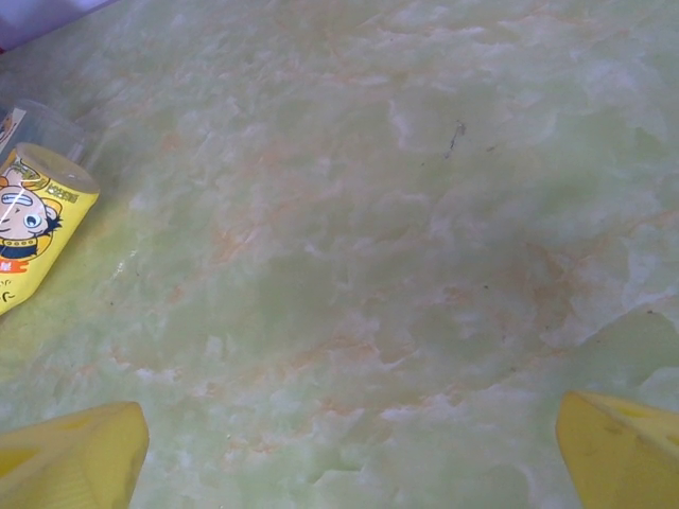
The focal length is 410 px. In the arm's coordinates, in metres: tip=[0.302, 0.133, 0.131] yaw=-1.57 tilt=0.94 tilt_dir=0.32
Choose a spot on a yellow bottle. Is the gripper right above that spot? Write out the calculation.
Yellow bottle: at (48, 193)
Where the gripper would land: (453, 432)
Error right in the image ≈ -0.265 m
Error up in the image ≈ 0.172 m
Image right, in the arm's axes = (cos(yaw), sin(yaw)) = (cos(-1.57), sin(-1.57)) = (0.001, -1.000)
Image up, in the arm's axes = (-sin(yaw), cos(yaw)) = (1.000, 0.001)
Move = error right · image right + error up · image up = -0.265 · (0.001, -1.000) + 0.172 · (1.000, 0.001) = (0.172, 0.265) m
Target = tip + move = (0.302, 0.133) + (0.172, 0.265) = (0.474, 0.398) m
Length of the move = √(0.172² + 0.265²) = 0.316 m
Lined up (within 0.02 m)? 0.316 ≥ 0.02, so no
